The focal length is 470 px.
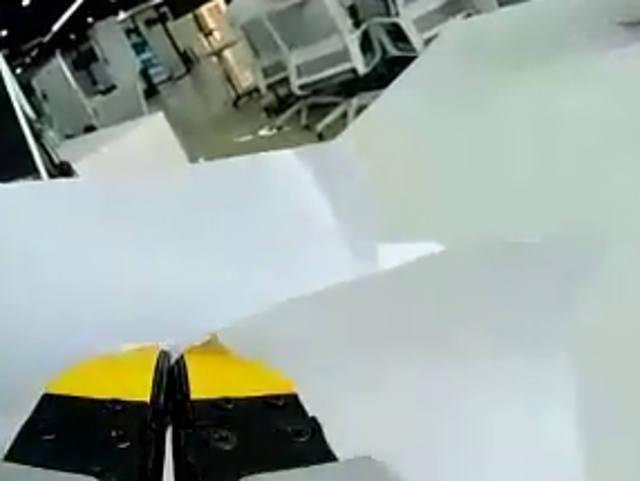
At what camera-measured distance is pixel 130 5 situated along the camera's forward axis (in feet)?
13.28

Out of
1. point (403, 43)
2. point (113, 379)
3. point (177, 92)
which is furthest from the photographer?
point (177, 92)

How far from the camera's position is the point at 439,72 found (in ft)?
2.40

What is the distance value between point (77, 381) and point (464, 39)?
910 millimetres

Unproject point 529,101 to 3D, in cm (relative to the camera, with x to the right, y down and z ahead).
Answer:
(25.6, -14.1, 50.3)

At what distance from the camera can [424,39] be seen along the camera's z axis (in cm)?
244.7

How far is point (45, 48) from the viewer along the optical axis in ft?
12.70

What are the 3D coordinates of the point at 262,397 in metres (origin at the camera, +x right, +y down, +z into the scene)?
(-0.010, 0.033, 0.096)

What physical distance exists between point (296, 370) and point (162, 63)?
14.992 ft

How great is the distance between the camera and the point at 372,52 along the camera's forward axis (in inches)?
107.25

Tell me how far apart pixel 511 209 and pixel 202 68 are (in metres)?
4.55

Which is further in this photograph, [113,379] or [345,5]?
[345,5]

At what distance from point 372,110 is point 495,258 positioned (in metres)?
0.45

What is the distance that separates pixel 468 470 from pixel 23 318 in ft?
0.69

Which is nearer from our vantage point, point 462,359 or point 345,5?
point 462,359

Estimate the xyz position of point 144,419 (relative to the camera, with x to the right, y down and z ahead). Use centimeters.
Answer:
(-3.0, 3.6, 8.2)

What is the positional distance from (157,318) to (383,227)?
313mm

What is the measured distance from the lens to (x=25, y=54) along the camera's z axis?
3.83 metres

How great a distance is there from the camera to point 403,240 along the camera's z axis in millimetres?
402

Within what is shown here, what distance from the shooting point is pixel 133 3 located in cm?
404.3

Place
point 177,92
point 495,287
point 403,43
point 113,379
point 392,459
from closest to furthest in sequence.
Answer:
1. point 113,379
2. point 392,459
3. point 495,287
4. point 403,43
5. point 177,92

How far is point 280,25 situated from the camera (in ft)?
8.80

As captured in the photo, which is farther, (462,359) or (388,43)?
(388,43)
